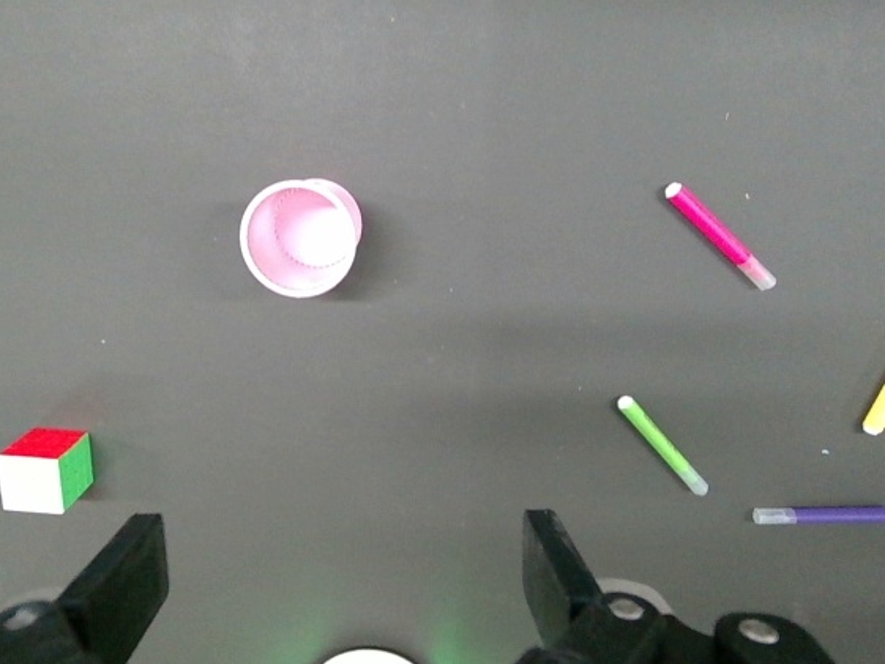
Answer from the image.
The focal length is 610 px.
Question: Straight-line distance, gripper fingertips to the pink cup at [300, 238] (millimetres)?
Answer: ~415 mm

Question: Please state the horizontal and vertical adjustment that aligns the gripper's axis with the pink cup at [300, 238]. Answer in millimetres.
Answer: 66 mm left, 101 mm up

